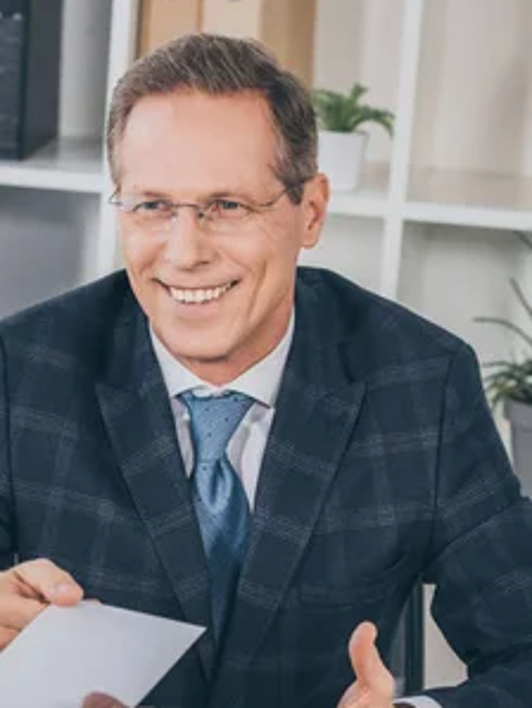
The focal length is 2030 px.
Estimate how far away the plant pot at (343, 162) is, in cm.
289.1
